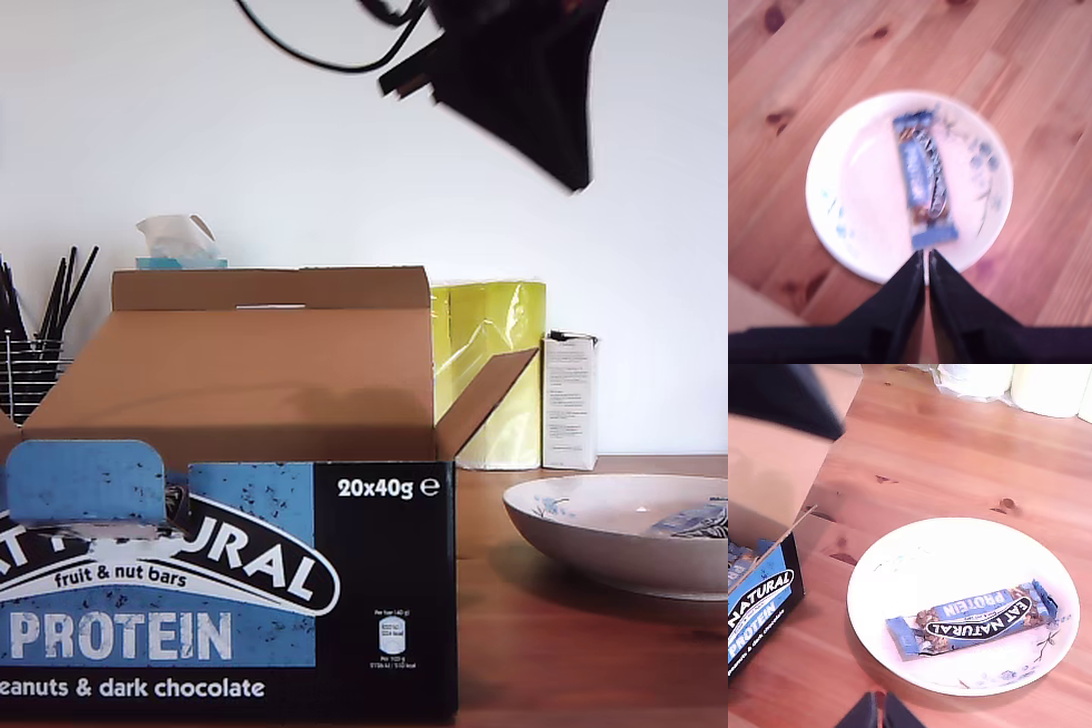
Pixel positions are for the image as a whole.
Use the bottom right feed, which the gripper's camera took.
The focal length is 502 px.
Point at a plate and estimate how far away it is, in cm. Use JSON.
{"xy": [892, 562], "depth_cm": 48.1}
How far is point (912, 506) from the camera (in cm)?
56.1
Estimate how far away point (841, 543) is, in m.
0.528
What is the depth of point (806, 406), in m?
0.256
